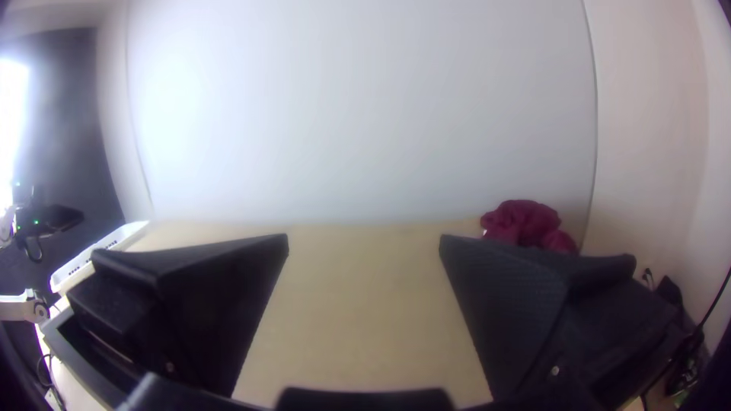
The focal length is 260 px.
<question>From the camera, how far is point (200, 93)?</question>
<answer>That's 76.3 cm.</answer>
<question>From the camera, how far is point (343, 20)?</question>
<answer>That's 60.4 cm.</answer>
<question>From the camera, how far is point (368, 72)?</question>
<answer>That's 63.8 cm.</answer>
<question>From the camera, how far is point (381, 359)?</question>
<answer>That's 26.4 cm.</answer>
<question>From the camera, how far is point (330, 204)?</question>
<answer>That's 77.4 cm.</answer>
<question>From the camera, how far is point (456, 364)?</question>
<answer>That's 23.5 cm.</answer>
